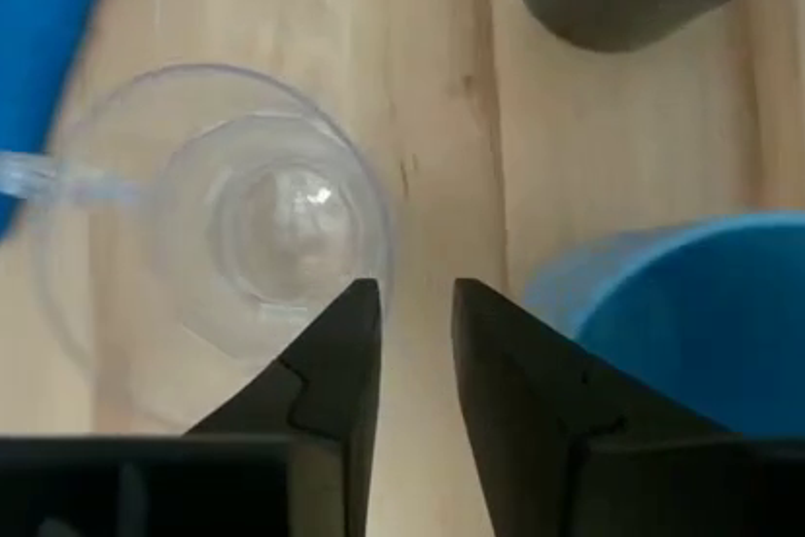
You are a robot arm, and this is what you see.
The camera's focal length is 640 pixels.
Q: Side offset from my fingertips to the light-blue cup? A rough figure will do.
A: Right by 8 centimetres
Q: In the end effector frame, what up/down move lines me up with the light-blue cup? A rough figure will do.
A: Down by 2 centimetres
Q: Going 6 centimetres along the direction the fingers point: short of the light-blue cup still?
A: No
